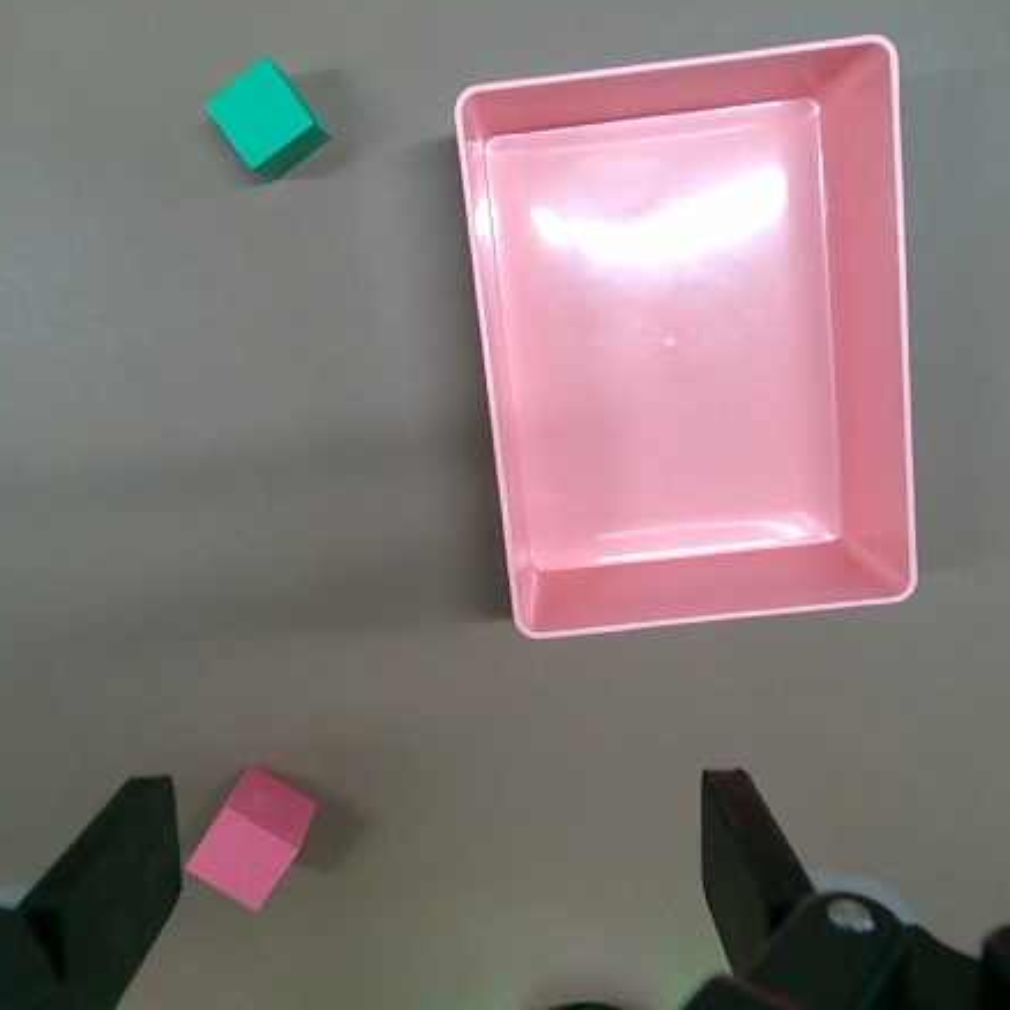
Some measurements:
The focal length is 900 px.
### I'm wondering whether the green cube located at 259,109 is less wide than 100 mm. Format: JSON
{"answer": true}

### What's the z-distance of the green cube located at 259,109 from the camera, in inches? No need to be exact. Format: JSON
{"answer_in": 21}

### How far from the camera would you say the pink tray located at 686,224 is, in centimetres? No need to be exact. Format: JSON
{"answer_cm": 59}

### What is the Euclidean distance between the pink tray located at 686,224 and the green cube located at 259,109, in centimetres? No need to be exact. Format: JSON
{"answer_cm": 28}

